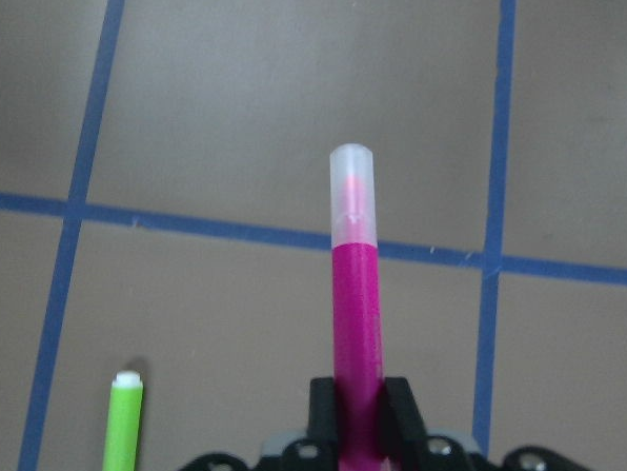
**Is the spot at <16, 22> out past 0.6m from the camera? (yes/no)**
No

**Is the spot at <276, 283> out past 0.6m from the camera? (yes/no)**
No

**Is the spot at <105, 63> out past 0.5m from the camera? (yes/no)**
No

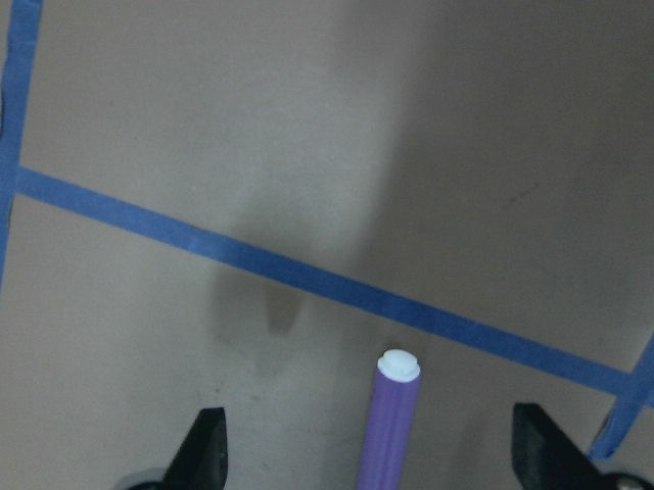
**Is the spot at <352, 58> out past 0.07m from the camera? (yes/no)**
Yes

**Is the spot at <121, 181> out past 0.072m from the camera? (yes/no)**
Yes

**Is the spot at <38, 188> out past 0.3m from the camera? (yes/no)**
No

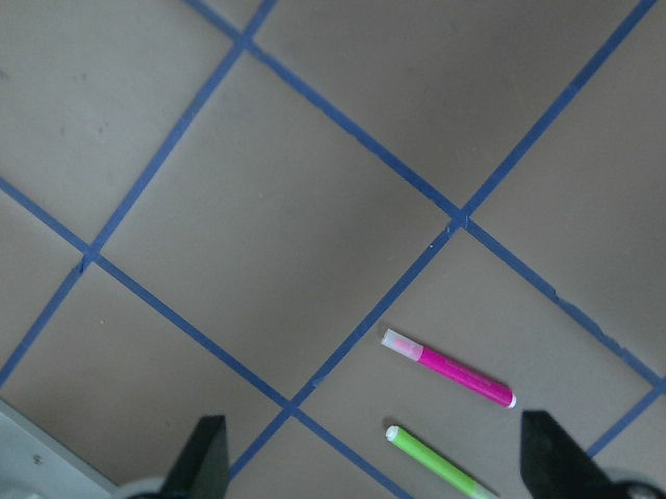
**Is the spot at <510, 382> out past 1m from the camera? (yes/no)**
No

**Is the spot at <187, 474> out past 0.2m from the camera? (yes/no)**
No

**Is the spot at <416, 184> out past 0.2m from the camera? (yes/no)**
Yes

